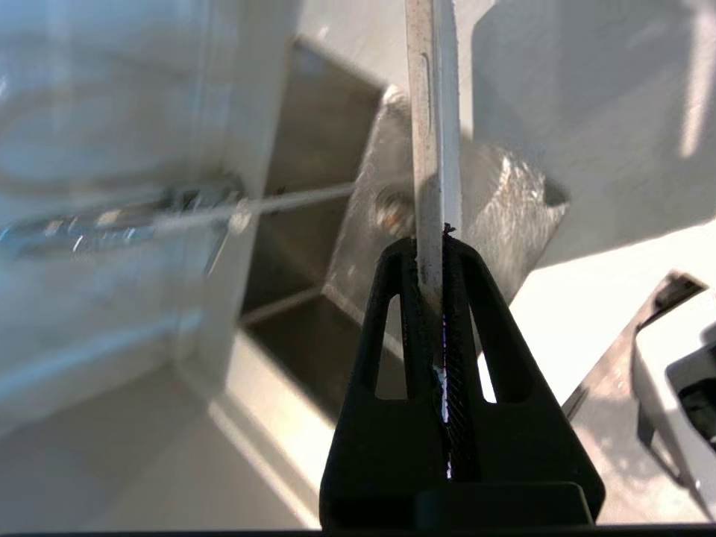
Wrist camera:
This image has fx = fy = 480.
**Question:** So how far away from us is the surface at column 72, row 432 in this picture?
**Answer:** 920 mm.

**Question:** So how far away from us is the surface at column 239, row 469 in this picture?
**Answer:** 971 mm.

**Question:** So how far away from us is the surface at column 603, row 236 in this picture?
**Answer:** 419 mm.

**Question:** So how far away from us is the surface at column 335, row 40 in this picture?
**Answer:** 587 mm.

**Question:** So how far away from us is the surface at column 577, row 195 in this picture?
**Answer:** 426 mm.

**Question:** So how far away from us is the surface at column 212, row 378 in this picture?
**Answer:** 1044 mm.

